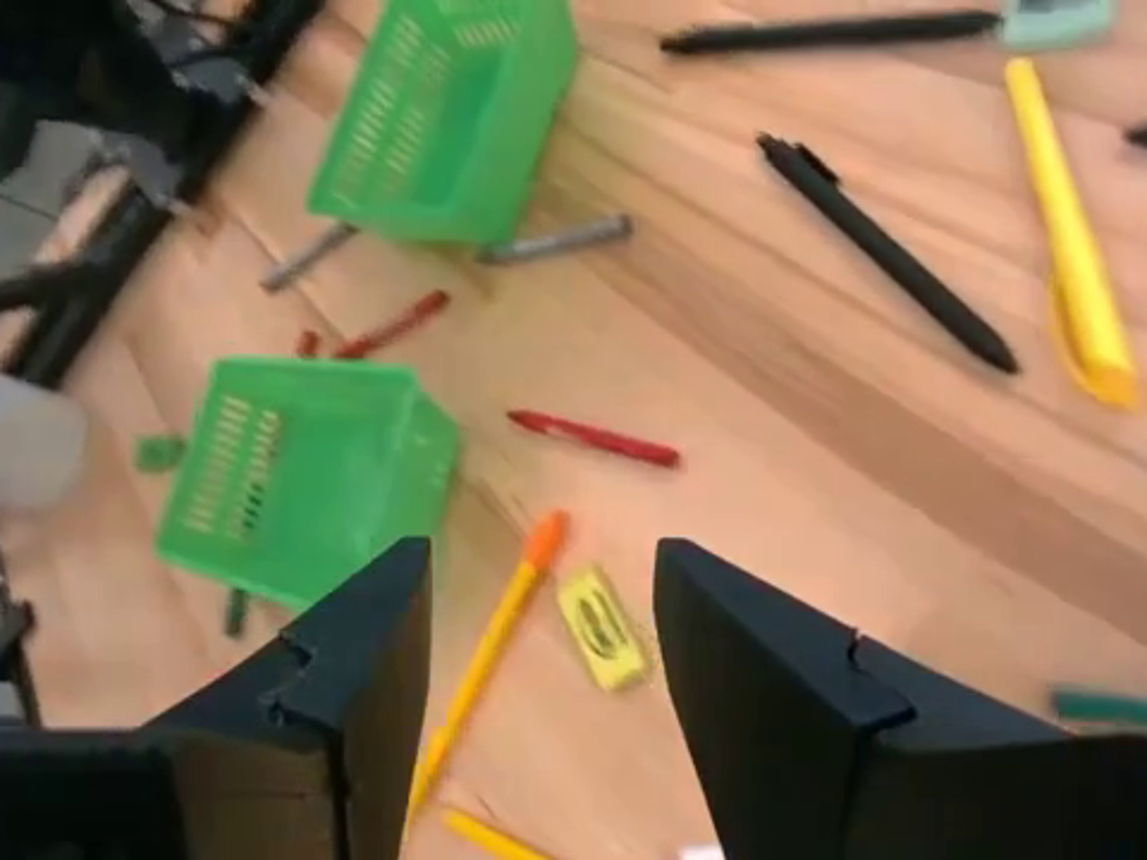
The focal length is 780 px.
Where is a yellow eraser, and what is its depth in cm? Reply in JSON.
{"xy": [589, 600], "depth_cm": 31.6}
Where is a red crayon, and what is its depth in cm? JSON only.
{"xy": [605, 440], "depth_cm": 33.5}
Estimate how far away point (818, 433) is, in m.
0.29
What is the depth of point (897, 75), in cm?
31.5
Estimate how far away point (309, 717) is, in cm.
5.9
